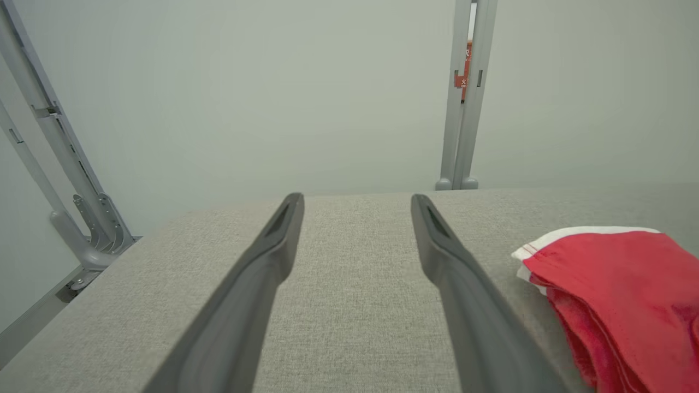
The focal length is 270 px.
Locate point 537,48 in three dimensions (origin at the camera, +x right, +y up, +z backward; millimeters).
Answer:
(387, 288, -536)

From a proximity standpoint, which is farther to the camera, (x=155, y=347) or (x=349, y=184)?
(x=349, y=184)

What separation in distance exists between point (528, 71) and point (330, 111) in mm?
435

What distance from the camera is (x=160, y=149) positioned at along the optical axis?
0.693 metres

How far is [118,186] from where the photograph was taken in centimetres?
75.7

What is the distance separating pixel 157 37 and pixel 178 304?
601 millimetres

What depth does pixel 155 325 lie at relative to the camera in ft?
0.737

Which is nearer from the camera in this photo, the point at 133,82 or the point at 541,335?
the point at 541,335

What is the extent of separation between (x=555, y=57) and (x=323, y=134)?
1.722ft

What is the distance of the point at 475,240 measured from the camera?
279 millimetres

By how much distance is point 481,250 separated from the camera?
0.264m

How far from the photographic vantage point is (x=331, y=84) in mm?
596

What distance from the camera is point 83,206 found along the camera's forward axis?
2.527 ft

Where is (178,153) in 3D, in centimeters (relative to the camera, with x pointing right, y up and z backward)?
(-44.9, 9.2, -69.5)

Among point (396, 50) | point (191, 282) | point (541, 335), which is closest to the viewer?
point (541, 335)

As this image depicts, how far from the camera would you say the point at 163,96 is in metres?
0.626

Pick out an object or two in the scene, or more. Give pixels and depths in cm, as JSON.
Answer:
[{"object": "grey metal post", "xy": [473, 106], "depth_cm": 60.1}, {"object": "garment", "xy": [611, 294], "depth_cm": 17.4}]

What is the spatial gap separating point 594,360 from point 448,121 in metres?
0.546
